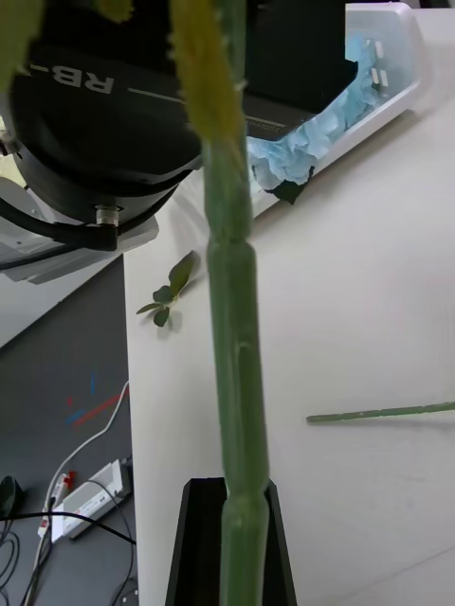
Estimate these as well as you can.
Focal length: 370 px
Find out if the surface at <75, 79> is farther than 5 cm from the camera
yes

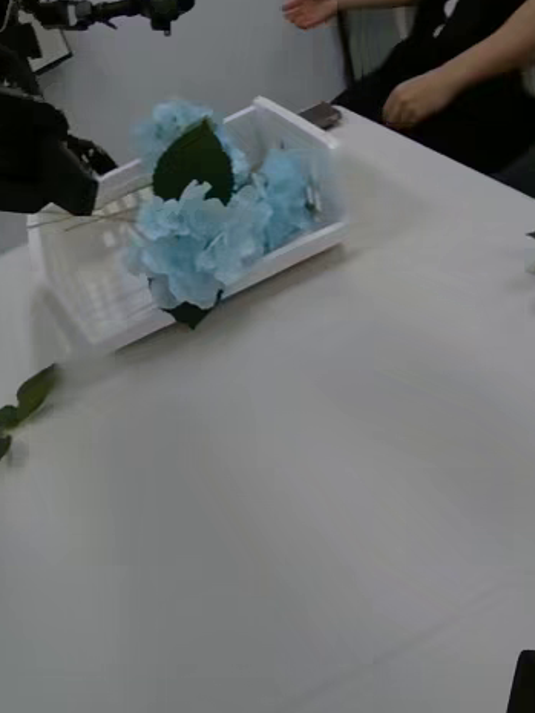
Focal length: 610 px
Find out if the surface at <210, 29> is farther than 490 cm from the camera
no

